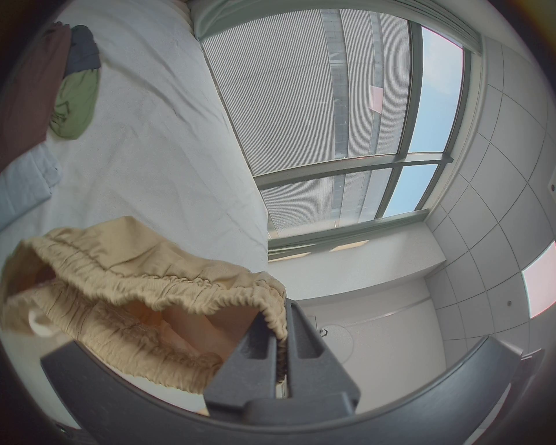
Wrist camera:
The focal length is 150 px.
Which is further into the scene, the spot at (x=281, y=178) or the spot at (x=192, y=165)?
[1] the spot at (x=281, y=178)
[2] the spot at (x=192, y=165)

1

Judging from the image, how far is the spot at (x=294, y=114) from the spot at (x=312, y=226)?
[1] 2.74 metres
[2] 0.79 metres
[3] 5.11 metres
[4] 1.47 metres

4

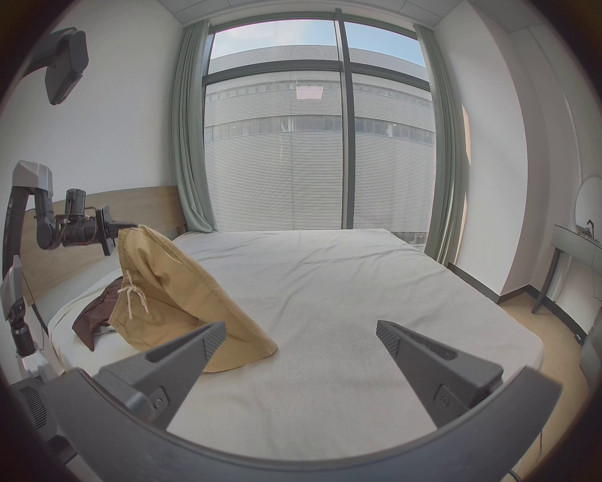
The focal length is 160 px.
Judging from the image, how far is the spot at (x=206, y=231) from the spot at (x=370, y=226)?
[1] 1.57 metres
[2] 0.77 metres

1

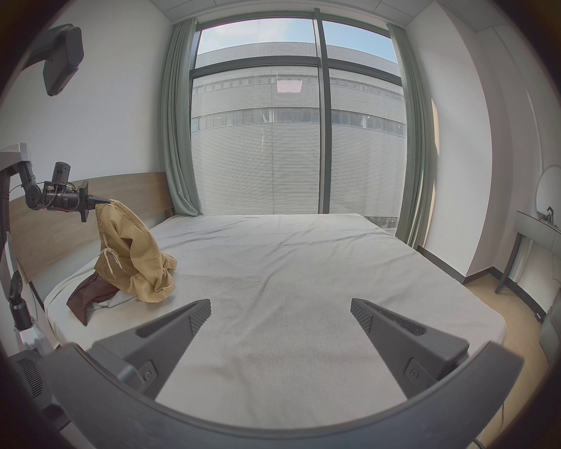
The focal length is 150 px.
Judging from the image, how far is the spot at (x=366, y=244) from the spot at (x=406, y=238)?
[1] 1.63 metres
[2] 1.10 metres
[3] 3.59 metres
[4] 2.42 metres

2

